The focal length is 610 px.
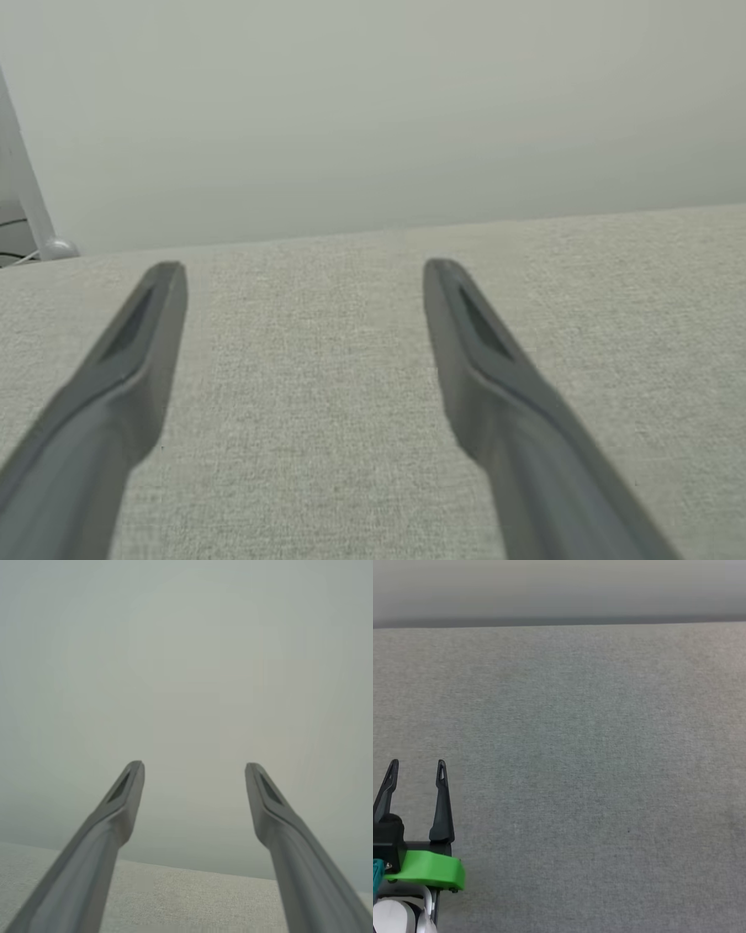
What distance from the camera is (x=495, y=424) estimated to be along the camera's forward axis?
8.1 centimetres

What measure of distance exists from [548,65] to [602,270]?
29.8cm

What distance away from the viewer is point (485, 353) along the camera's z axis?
8.6 centimetres

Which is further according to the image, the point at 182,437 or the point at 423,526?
the point at 182,437

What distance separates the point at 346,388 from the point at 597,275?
0.172 metres

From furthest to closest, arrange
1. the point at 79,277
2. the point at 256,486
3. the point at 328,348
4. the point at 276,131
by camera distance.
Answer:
the point at 276,131
the point at 79,277
the point at 328,348
the point at 256,486

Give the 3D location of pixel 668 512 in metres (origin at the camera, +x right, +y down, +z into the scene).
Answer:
(0.107, 0.084, 0.241)

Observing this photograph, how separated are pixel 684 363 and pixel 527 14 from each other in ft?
1.268

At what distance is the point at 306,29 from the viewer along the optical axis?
0.560m

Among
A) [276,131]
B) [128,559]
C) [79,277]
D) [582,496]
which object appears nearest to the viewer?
[582,496]

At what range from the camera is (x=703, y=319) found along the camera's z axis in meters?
0.332

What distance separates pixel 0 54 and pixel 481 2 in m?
0.481

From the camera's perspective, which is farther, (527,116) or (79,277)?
(527,116)

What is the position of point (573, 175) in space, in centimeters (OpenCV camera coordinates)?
(20.8, -11.2, 66.3)

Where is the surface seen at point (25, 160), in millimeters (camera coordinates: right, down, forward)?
(-393, -136, 623)

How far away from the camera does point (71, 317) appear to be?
35.6 centimetres

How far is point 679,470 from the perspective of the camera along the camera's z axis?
256 millimetres

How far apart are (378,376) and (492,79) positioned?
40.3cm

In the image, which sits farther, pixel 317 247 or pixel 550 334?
pixel 317 247

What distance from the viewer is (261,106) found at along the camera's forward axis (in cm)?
60.1

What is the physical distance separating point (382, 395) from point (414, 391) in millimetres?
15

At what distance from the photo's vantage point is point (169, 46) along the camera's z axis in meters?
0.559

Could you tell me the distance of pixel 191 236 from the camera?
2.255ft
